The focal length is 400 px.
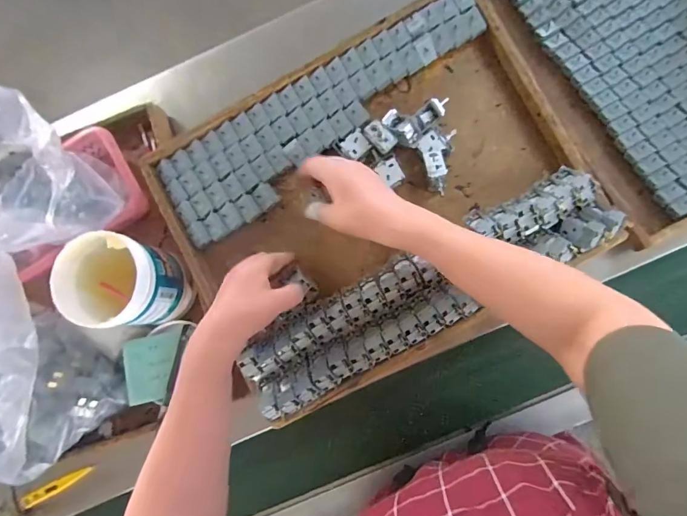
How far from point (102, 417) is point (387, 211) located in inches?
20.58

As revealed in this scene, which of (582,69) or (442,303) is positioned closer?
(442,303)

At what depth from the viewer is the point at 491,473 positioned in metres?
0.281

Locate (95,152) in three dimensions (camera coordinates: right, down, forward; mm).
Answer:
(-390, -168, 698)

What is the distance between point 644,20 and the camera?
0.570 metres

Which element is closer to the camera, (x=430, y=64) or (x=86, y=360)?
(x=430, y=64)

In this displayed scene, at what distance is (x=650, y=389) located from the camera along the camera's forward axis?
24.1 cm

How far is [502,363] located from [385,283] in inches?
9.43

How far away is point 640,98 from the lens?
544 mm

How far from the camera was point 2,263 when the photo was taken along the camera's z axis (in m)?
0.494

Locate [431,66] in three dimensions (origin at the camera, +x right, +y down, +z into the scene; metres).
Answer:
(0.122, -0.255, 0.534)

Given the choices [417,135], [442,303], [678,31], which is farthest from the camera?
[678,31]

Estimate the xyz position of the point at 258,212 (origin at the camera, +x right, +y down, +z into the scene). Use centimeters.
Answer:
(-10.8, -5.9, 55.1)

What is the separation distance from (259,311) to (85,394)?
34.9cm

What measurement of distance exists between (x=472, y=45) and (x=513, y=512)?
21.30 inches

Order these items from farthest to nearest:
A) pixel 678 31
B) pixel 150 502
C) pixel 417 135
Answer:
pixel 678 31 → pixel 417 135 → pixel 150 502

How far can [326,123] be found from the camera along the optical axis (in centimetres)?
53.3

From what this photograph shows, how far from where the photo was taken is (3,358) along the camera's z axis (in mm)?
519

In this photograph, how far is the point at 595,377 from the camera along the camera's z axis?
0.889 feet

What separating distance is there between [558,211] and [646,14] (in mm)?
391

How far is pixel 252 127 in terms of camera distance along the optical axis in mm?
551

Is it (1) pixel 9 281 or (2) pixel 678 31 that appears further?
(2) pixel 678 31

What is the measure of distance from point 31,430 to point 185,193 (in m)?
0.392
